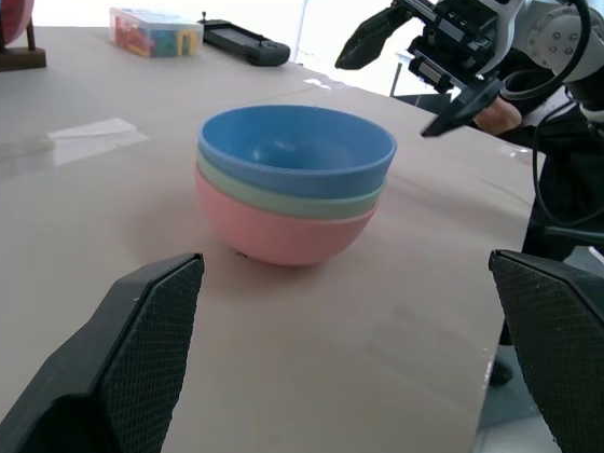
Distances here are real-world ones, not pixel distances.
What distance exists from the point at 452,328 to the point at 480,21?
0.729ft

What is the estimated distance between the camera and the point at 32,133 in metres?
0.39

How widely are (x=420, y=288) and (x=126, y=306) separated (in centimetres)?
27.1

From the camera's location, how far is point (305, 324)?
259 mm

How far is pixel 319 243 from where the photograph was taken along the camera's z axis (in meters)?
0.27

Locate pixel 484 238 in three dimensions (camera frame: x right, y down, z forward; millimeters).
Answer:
(176, 12, 404)

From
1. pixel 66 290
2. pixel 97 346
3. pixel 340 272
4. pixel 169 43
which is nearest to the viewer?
pixel 97 346

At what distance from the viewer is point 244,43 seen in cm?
79.1

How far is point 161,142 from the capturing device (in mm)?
425

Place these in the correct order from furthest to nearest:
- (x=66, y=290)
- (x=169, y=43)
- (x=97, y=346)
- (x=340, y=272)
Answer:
(x=169, y=43), (x=340, y=272), (x=66, y=290), (x=97, y=346)

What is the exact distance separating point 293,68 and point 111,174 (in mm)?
570

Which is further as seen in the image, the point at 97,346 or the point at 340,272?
the point at 340,272

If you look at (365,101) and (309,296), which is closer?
(309,296)

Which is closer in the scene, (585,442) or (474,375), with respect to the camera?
(585,442)

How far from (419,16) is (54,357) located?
338 mm

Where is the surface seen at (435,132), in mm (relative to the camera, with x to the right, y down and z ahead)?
(98, -69, 310)

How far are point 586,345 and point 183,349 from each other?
7.5 cm

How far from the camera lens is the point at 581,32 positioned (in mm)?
310

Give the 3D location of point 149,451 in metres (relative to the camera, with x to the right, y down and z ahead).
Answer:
(-0.026, 0.038, 0.071)

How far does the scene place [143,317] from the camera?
0.231 feet

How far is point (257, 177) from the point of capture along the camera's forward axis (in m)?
0.24

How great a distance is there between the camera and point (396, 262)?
1.102 ft

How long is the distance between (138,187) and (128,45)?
0.45 meters
